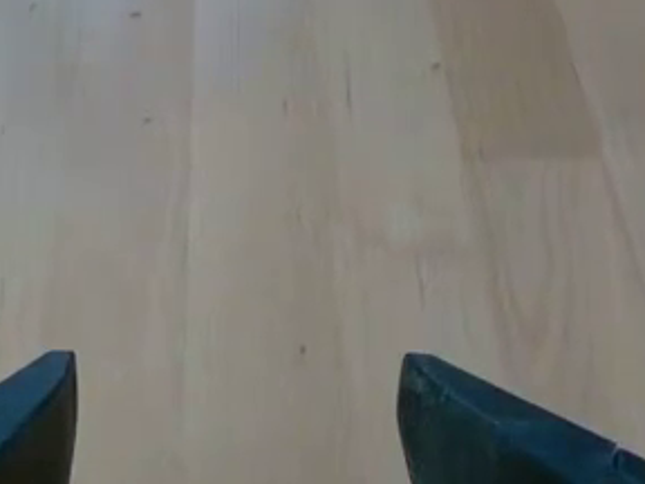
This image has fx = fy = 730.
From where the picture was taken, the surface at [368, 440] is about 212 millimetres away.
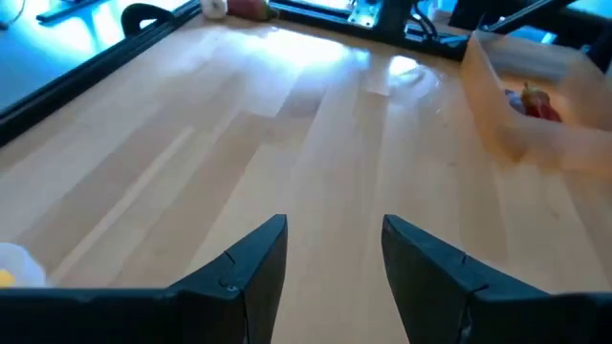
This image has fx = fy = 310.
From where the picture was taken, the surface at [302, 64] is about 504 millimetres away.
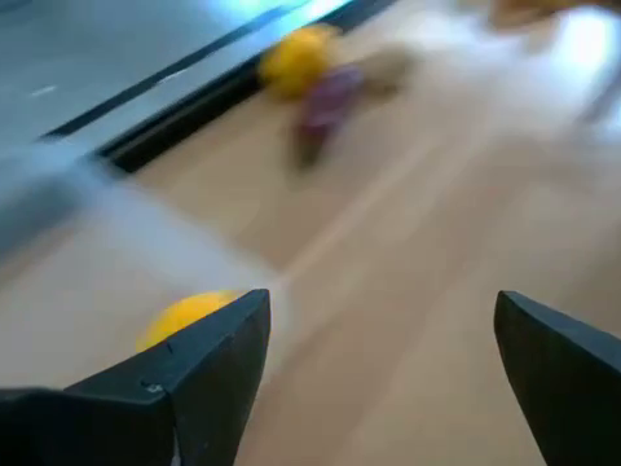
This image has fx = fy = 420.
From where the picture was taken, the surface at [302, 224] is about 298 millimetres away.
